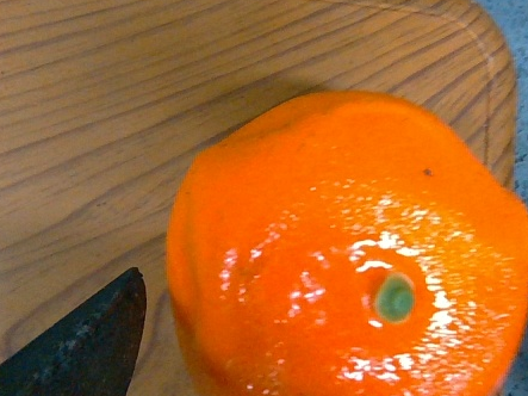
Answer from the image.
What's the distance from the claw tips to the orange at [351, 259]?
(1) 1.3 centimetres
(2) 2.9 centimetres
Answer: (2)
